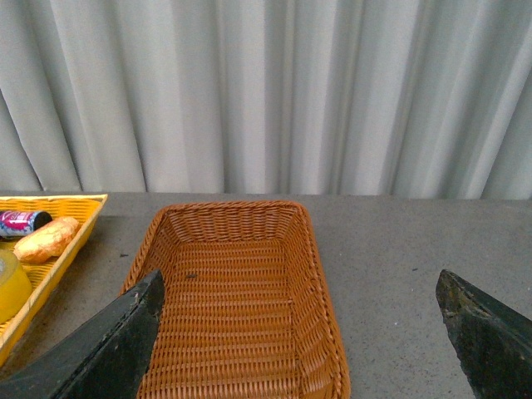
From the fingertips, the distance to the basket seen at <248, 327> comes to 32 cm.
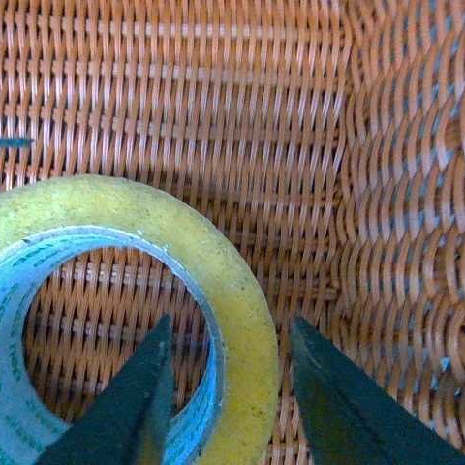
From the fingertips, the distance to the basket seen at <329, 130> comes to 10 cm.
